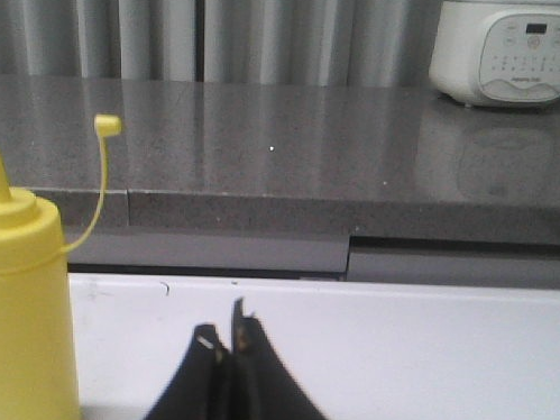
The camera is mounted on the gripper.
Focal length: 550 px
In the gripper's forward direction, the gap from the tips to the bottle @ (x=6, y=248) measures 0.166 m.
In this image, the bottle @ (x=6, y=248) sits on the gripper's left.
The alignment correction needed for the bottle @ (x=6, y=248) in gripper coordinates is 0.115 m left and 0.048 m down.
